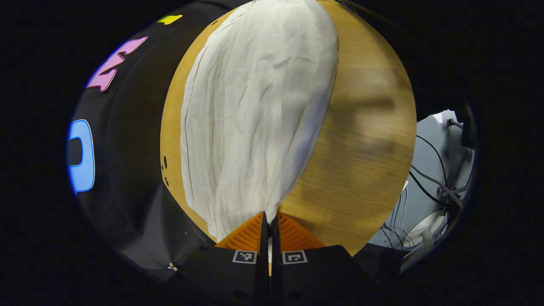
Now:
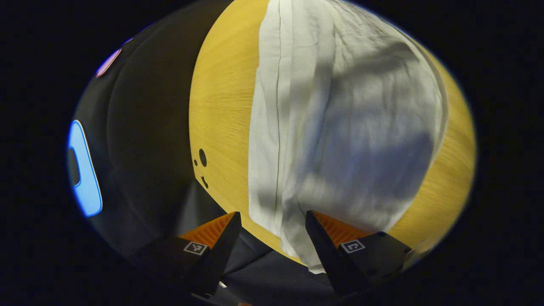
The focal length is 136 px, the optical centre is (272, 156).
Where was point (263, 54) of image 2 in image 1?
[188, 94]
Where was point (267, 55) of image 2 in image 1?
[188, 95]
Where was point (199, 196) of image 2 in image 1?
[165, 196]
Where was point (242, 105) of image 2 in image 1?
[180, 122]
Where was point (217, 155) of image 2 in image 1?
[171, 155]
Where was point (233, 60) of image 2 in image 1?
[181, 95]
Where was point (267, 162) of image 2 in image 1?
[184, 152]
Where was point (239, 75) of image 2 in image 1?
[182, 104]
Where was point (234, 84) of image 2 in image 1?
[179, 110]
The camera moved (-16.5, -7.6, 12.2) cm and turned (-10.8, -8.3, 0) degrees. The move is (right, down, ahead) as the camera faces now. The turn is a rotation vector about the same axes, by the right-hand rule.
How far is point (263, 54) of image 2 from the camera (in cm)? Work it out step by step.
In image 1: (188, 94)
Lens distortion: too large to triangulate
Depth by eye: about 13.1 cm
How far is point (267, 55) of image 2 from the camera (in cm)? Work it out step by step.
In image 1: (188, 95)
Lens distortion: too large to triangulate
Depth by eye: about 12.8 cm
